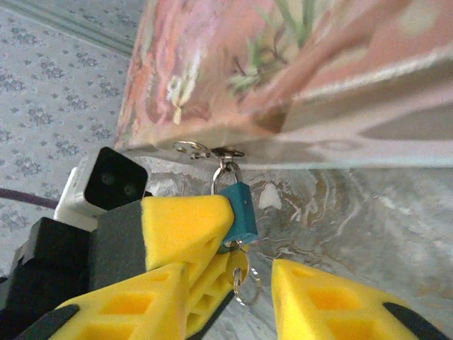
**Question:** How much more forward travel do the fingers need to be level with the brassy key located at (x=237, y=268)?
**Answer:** approximately 27 mm

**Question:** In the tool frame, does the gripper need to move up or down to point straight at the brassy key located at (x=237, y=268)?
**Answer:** down

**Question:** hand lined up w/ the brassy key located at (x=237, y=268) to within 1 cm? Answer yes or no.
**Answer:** no

